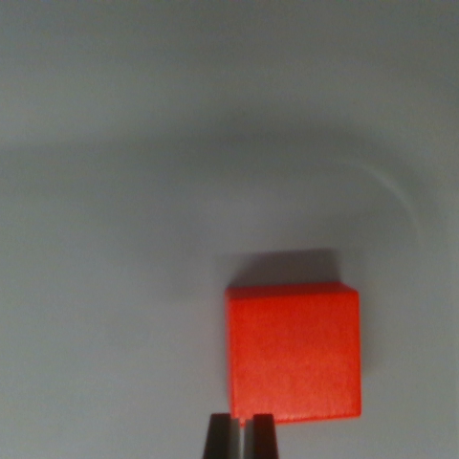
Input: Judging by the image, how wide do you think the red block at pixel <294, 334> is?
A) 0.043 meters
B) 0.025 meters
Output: A) 0.043 meters
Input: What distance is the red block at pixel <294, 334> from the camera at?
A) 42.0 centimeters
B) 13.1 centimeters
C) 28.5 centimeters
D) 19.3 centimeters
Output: D) 19.3 centimeters
